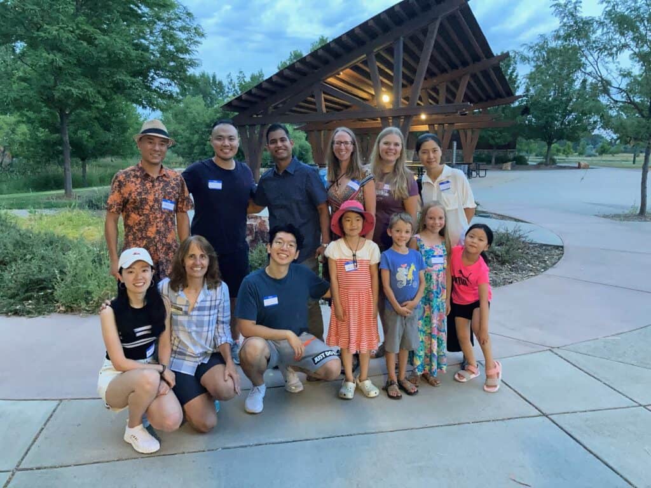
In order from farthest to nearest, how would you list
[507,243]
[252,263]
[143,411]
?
[507,243] > [252,263] > [143,411]

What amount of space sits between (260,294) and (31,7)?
15162 millimetres

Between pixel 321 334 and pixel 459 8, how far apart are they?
1048cm

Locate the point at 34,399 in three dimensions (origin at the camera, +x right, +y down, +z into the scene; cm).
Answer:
(-190, 101, 287)

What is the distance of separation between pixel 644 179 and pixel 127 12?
680 inches

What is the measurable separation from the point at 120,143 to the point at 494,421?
22.2 meters

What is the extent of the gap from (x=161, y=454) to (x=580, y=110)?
11884mm

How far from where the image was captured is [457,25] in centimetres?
1164

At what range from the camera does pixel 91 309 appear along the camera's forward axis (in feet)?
14.7

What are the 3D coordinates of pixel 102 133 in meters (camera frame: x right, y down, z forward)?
(-9.91, -4.94, 19.59)

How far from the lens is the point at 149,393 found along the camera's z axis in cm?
237

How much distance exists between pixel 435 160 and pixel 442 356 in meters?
1.44

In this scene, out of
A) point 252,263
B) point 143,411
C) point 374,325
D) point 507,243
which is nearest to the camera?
point 143,411

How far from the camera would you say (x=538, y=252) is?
271 inches

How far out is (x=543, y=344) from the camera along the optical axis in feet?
12.2

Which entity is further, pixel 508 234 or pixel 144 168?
pixel 508 234

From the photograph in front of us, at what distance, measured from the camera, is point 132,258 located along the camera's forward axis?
242 cm

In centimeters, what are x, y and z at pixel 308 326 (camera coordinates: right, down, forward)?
(-13, 62, 327)

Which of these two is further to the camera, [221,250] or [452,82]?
[452,82]

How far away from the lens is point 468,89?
1752cm

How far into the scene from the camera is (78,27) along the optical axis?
1412 cm

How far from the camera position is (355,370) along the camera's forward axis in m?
3.32

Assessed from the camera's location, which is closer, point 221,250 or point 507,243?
point 221,250
